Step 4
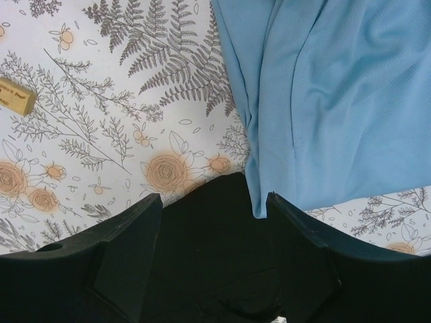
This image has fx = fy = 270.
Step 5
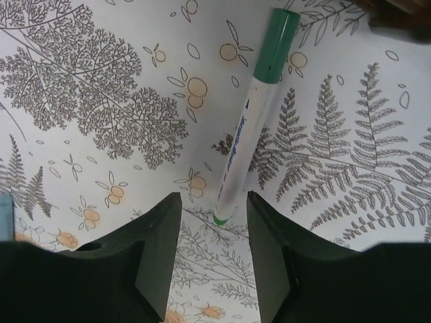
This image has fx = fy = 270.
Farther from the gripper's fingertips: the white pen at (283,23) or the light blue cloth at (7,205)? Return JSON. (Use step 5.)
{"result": "light blue cloth"}
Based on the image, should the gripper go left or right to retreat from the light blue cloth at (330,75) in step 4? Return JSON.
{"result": "left"}
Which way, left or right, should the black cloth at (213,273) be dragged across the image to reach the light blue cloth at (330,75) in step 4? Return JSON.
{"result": "right"}
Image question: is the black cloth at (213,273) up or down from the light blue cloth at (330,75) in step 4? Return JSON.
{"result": "down"}
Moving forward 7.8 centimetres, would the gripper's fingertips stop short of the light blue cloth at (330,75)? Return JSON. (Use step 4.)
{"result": true}
